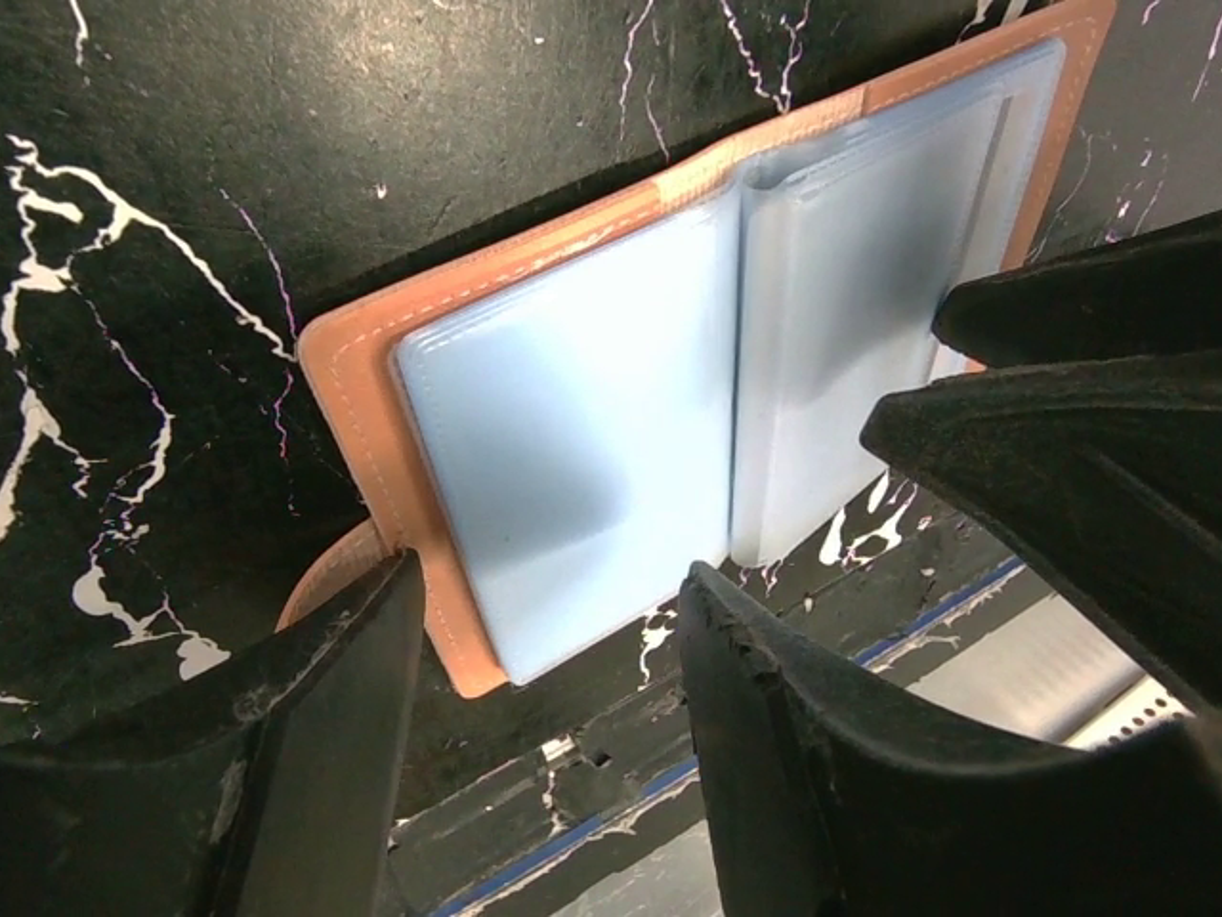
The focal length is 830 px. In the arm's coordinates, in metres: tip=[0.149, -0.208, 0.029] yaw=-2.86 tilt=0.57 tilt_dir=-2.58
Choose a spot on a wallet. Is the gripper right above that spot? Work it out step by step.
Wallet: at (598, 396)
Where the gripper would land: (526, 541)
Gap right in the picture ≈ 0.015 m
Gap up in the picture ≈ 0.028 m
Picture right, in the arm's axes = (cos(yaw), sin(yaw)) = (cos(-2.86), sin(-2.86)) = (-0.961, -0.278)
Picture up, in the arm's axes = (-sin(yaw), cos(yaw)) = (0.278, -0.961)
Move = gap right × picture right + gap up × picture up = 0.015 × (-0.961, -0.278) + 0.028 × (0.278, -0.961) = (-0.007, -0.031) m
Target = tip + move = (0.149, -0.208) + (-0.007, -0.031) = (0.142, -0.239) m
Length of the move = √((-0.007)² + (-0.031)²) = 0.032 m
Lined up (within 0.02 m)? 0.032 ≥ 0.02, so no
